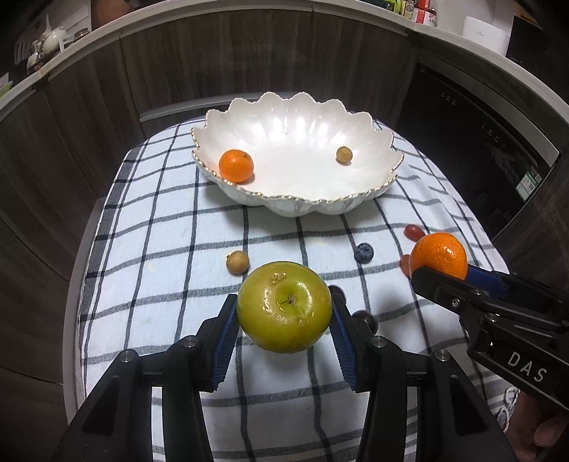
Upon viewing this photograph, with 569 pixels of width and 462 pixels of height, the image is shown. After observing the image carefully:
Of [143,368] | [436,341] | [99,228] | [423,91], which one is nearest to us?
[143,368]

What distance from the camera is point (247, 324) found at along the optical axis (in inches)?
3.60

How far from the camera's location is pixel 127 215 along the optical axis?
0.820 feet

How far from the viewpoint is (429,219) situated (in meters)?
0.28

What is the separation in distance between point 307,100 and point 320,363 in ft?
1.32

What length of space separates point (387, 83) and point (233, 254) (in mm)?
860

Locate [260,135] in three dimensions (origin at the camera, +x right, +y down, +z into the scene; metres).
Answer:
(-0.041, -0.164, 0.357)

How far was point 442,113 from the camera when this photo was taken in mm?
514

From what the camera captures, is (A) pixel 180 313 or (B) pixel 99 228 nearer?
(A) pixel 180 313

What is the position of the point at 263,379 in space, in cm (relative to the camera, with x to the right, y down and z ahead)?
(-1.8, 12.5, 15.7)

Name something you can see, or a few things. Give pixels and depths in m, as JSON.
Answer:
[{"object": "green apple", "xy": [284, 306], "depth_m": 0.092}, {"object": "small brown longan", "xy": [344, 155], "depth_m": 0.314}, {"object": "blueberry", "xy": [364, 253], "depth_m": 0.227}, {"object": "checked cloth", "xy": [159, 232], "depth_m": 0.240}, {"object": "white scalloped bowl", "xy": [305, 207], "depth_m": 0.205}]

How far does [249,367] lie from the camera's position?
16.3 cm

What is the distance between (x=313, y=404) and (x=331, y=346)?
5.6 cm

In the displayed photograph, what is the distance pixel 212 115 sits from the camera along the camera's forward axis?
0.30 metres

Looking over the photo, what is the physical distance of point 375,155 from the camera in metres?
0.30

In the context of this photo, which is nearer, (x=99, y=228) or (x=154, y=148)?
(x=99, y=228)

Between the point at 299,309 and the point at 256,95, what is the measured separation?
29.66 inches

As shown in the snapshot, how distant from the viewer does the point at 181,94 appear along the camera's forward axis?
22.86 inches
